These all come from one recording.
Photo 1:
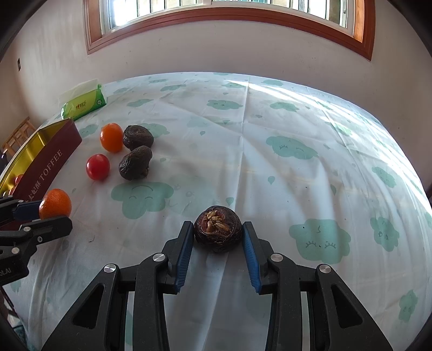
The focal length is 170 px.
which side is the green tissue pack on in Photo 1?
left
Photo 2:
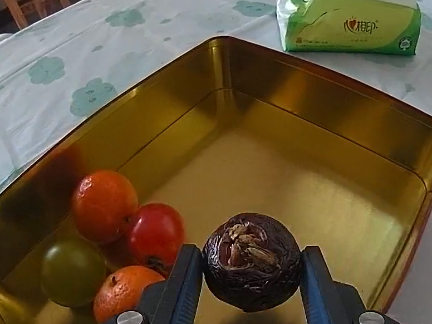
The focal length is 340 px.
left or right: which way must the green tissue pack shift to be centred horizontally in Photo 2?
left
